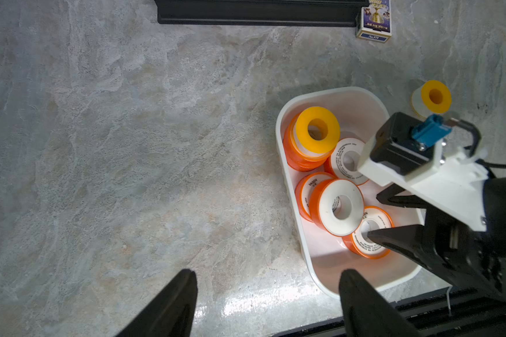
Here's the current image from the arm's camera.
<question>If the camera pans right, does the white storage box at [357, 108] leave the frame later or earlier than whatever is at the centre right now?</question>
<answer>later</answer>
<question>Suppose a sheet of paper hides the photo's left half. Would most of the white storage box at [357, 108] be hidden?</question>
<answer>no</answer>
